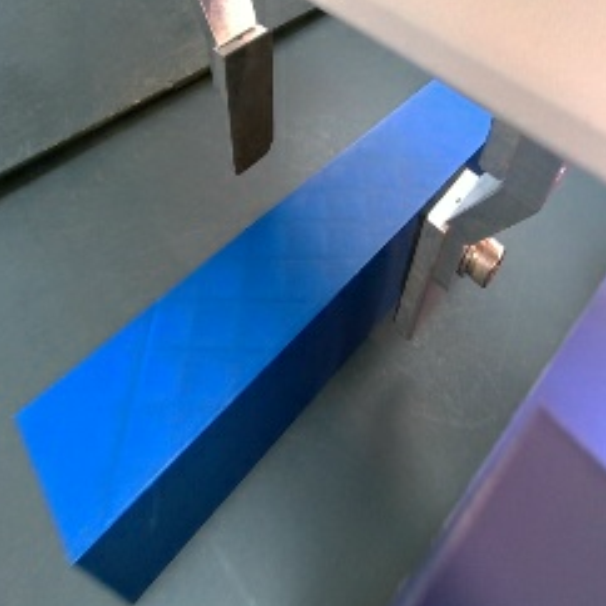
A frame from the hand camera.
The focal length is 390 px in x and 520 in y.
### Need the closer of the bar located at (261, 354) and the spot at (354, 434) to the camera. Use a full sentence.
The bar located at (261, 354) and the spot at (354, 434) differ in depth, and the closer of them is the bar located at (261, 354).

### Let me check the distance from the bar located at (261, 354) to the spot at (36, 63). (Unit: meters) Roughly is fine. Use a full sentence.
Going straight from the bar located at (261, 354) to the spot at (36, 63) covers 0.19 m.

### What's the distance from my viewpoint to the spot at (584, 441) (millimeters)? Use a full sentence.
Along the camera's viewing axis, the spot at (584, 441) is 64 mm out.

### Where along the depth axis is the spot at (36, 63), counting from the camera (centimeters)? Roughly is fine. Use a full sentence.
Measured from the camera, the spot at (36, 63) is 20 cm away.

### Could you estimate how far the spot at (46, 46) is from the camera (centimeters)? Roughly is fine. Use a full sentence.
The spot at (46, 46) lies at roughly 20 cm from the camera.

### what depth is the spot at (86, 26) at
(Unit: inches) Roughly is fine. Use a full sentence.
The spot at (86, 26) lies at roughly 8 in from the camera.

